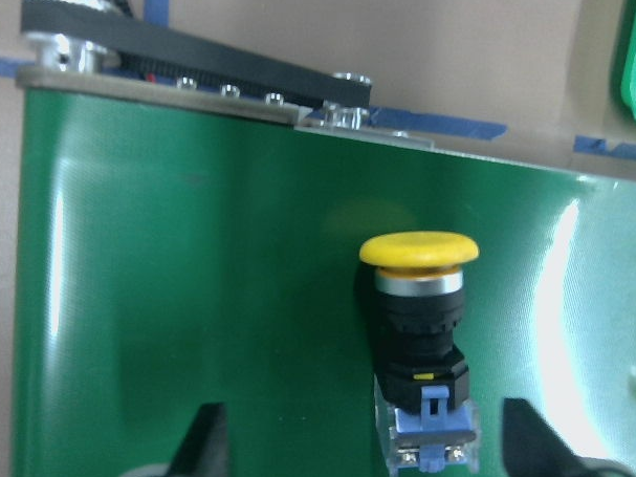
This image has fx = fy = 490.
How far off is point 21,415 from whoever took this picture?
Approximately 14.6 cm.

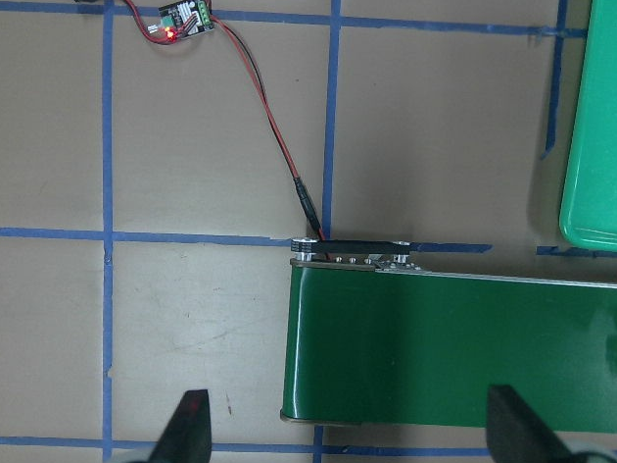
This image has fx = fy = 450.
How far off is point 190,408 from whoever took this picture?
Approximately 13.1 cm.

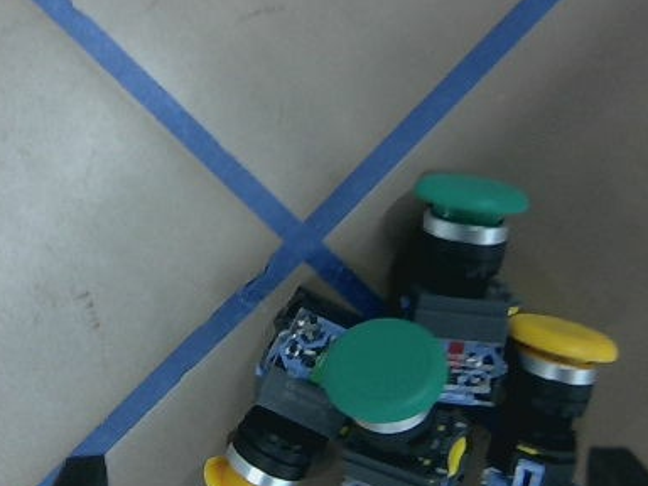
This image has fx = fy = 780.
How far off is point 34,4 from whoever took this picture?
Approximately 27.1 cm.

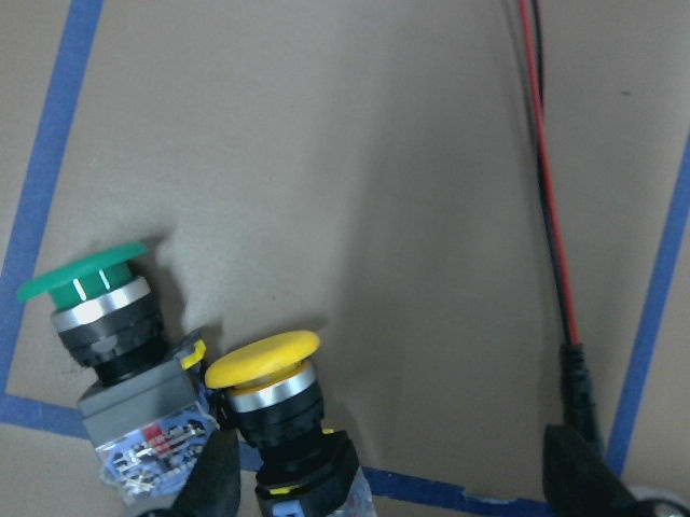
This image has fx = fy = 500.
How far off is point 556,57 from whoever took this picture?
Approximately 19.8 cm.

